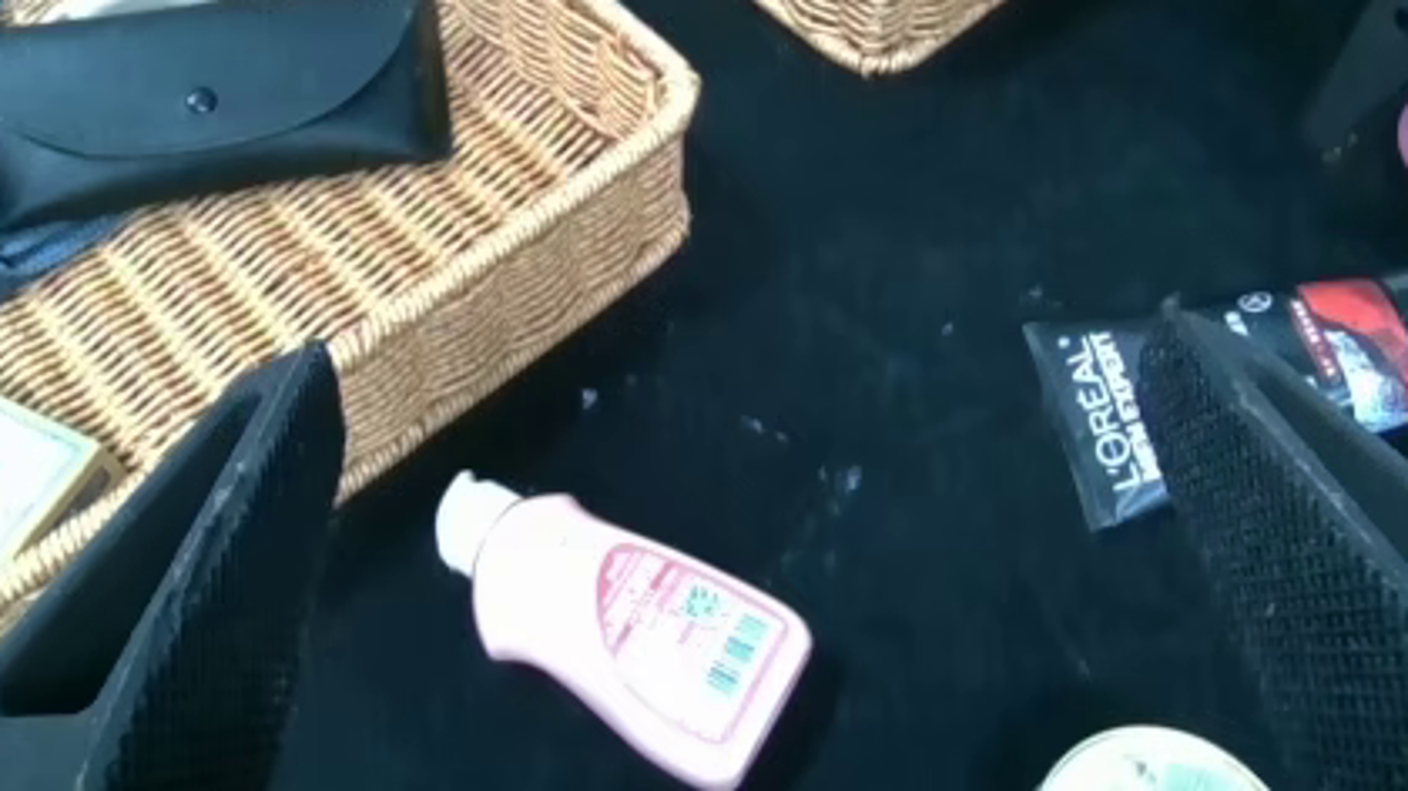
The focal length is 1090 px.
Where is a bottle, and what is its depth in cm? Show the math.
Location: (662, 638)
Edge pixels: (437, 530), (775, 716)
Span in the image = sqrt((775 - 437)**2 + (716 - 530)**2) = 386 px
Real span ~ 11.0 cm
Distance from the camera = focal length * real span / span in the image = 1090 * 11.0 / 386 = 31.1 cm
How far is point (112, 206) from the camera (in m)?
0.383
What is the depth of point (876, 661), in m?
0.318
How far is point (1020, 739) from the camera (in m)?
0.306
